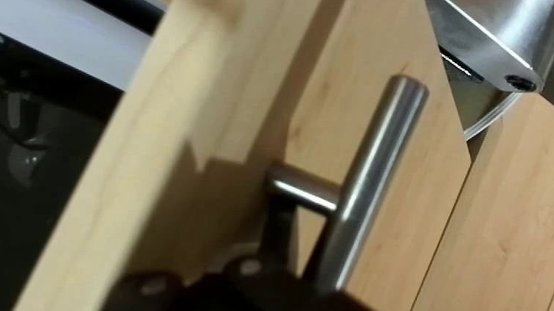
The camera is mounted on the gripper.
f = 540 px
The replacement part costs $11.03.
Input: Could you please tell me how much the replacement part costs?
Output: $11.03
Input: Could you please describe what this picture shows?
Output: It is a tilted close-up of a light wooden cabinet front with a metal bar handle, with dark gripper parts at the bottom edge and a shiny metal object at the upper right.
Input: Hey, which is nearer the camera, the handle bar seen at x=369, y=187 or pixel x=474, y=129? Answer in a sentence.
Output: The handle bar seen at x=369, y=187 is in front.
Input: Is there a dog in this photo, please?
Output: No, there isn't.
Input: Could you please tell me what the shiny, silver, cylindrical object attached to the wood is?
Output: A bar handle
